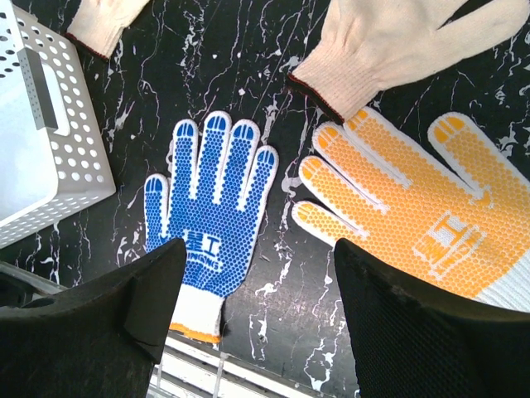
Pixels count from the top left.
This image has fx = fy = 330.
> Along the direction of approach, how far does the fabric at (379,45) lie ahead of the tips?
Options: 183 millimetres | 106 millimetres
183 millimetres
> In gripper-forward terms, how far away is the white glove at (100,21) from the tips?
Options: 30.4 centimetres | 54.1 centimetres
30.4 centimetres
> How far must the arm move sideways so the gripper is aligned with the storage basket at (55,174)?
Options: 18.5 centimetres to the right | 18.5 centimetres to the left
18.5 centimetres to the left
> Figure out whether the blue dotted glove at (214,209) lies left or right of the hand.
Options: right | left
left
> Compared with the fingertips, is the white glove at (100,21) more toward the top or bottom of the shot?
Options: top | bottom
top
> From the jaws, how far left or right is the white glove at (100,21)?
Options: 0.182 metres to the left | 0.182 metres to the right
0.182 metres to the left
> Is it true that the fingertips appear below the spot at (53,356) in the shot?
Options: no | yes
no
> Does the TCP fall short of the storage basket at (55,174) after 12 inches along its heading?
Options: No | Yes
No
